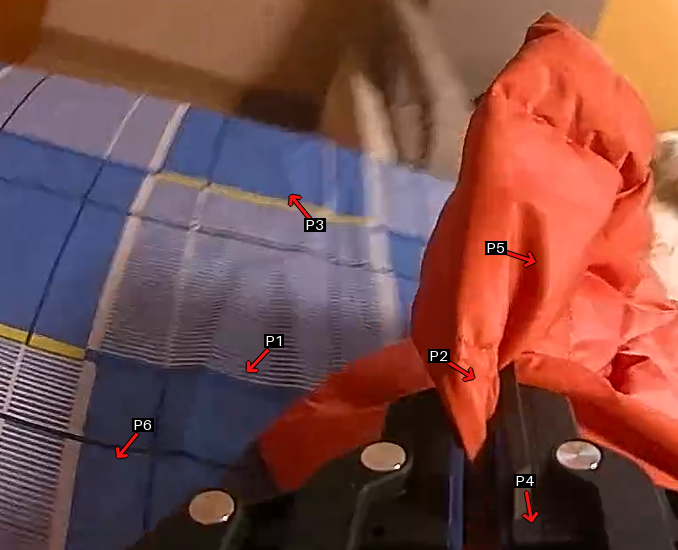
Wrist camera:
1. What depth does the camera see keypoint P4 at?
about 6.8cm
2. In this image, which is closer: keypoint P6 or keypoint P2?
keypoint P2
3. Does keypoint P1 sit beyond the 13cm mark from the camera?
yep
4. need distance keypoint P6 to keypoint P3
about 22.9cm
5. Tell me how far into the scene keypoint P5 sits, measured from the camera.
about 10.9cm
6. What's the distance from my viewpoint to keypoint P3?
about 39.9cm
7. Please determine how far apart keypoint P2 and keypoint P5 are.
about 3.1cm
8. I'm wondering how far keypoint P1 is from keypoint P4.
about 23.3cm
